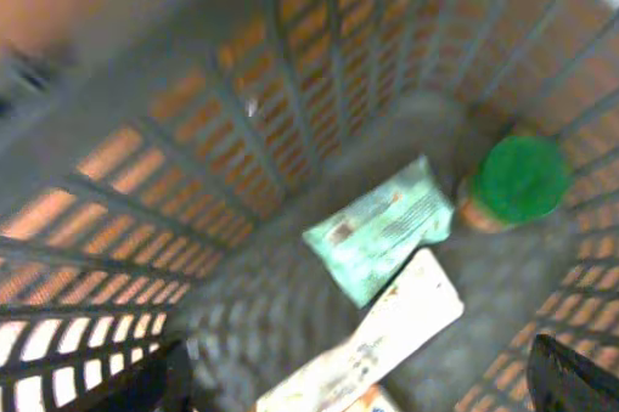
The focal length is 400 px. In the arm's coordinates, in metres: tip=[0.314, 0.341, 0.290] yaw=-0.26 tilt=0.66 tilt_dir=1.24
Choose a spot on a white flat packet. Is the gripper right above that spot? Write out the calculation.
White flat packet: at (373, 334)
Going straight down, the gripper lands at: (344, 316)
Gap right in the image ≈ 0.024 m
Gap up in the image ≈ -0.013 m
Image right, in the arm's axes = (cos(yaw), sin(yaw)) = (cos(-0.26), sin(-0.26)) = (0.966, -0.257)
Image up, in the arm's axes = (-sin(yaw), cos(yaw)) = (0.257, 0.966)
Move = gap right × image right + gap up × image up = 0.024 × (0.966, -0.257) + (-0.013) × (0.257, 0.966) = (0.020, -0.019) m
Target = tip + move = (0.314, 0.341) + (0.020, -0.019) = (0.334, 0.322) m
Distance to move = √(0.020² + (-0.019)²) = 0.028 m
Lined up (within 0.02 m)? 0.028 ≥ 0.02, so no
